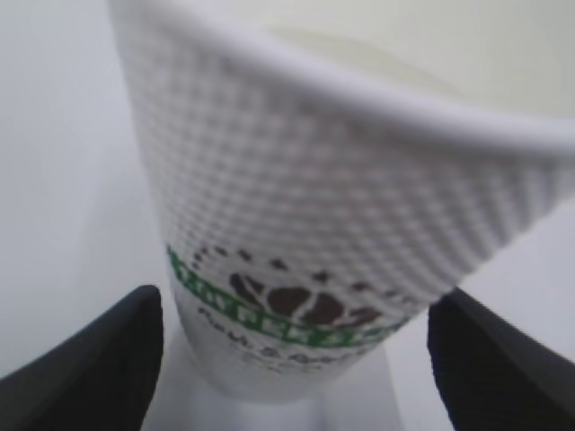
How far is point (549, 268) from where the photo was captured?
0.249 metres
